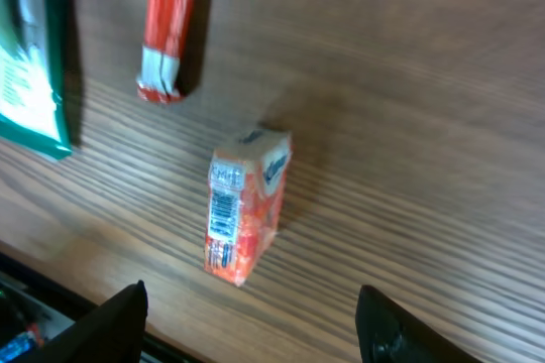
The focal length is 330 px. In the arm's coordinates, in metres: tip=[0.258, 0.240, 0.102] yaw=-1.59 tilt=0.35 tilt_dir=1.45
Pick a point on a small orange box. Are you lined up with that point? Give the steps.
Small orange box: at (246, 177)
Where the gripper would land: (316, 172)
Error right in the picture ≈ -0.023 m
Error up in the picture ≈ 0.014 m
Picture right, in the arm's axes = (cos(yaw), sin(yaw)) = (cos(-1.59), sin(-1.59)) = (-0.019, -1.000)
Picture up, in the arm's axes = (-sin(yaw), cos(yaw)) = (1.000, -0.019)
Move = error right × picture right + error up × picture up = -0.023 × (-0.019, -1.000) + 0.014 × (1.000, -0.019) = (0.014, 0.023) m
Goal = tip + move = (0.258, 0.240) + (0.014, 0.023) = (0.272, 0.263) m
Length of the move = √(0.014² + 0.023²) = 0.027 m
Lined up (within 0.02 m)? 0.027 ≥ 0.02, so no
